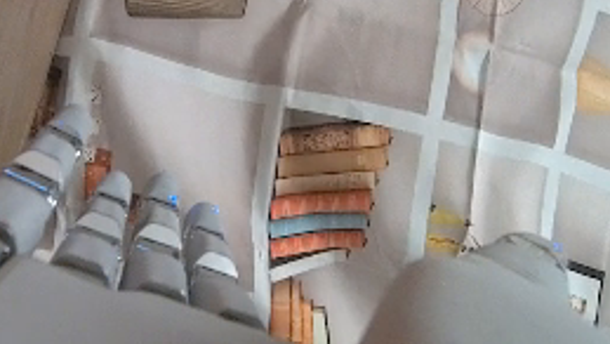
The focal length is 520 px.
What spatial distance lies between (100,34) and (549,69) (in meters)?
0.450

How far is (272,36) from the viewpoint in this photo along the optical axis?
532mm

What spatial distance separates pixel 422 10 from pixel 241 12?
0.183m

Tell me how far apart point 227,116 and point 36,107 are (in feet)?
0.599

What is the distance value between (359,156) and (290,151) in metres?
0.066

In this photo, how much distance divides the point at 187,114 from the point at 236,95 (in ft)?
0.180

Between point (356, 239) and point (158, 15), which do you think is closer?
point (158, 15)

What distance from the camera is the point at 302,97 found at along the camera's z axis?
1.731 feet

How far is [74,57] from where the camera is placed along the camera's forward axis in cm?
46.2

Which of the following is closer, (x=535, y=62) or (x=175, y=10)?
(x=175, y=10)

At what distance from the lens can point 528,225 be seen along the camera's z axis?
0.566 m

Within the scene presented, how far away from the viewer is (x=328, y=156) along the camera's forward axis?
531 mm

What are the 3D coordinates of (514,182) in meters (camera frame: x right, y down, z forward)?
(0.198, 0.009, 0.564)

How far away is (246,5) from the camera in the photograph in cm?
52.5

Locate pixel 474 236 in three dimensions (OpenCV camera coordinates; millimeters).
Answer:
(157, 58, 548)

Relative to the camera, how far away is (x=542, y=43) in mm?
584

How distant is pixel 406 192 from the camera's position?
1.766ft

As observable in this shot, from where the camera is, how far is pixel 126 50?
479 mm

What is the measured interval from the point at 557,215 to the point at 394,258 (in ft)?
0.572

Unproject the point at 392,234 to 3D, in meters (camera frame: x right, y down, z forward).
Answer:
(0.080, 0.057, 0.541)
